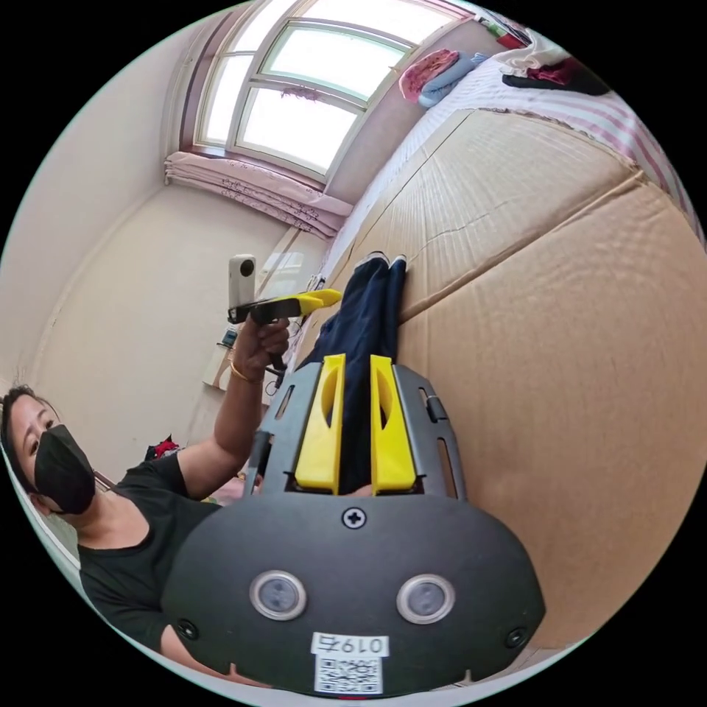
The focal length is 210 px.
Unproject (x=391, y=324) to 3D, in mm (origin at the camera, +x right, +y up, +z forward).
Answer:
(46, 43, 258)

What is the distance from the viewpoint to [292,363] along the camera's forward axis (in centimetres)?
126.5

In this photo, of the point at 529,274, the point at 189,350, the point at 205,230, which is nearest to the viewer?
the point at 529,274

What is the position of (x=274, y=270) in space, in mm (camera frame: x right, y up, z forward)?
(-940, 1019, 2169)

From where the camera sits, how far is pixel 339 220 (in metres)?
2.320

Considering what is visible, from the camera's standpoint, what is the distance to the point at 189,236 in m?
1.824

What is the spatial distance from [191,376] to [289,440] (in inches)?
83.86

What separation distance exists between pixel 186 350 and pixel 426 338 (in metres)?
2.202

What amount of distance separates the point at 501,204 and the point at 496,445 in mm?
221

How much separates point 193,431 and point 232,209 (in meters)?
2.855

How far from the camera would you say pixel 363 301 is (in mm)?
286

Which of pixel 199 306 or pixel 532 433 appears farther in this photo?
pixel 199 306

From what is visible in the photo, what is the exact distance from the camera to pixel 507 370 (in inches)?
4.58

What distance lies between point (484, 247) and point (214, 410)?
2070 mm

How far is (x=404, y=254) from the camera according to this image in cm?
32.3

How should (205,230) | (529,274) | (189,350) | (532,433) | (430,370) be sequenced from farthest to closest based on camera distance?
(205,230), (189,350), (430,370), (529,274), (532,433)

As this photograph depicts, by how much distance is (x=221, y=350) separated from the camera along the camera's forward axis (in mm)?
1677

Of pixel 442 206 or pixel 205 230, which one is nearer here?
pixel 442 206

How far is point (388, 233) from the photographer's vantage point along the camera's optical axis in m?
0.456

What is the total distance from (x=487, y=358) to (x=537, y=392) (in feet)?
0.153

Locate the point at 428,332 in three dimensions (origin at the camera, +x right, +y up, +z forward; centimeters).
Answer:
(7.6, 2.7, 20.5)

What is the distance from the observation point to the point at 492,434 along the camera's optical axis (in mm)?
112
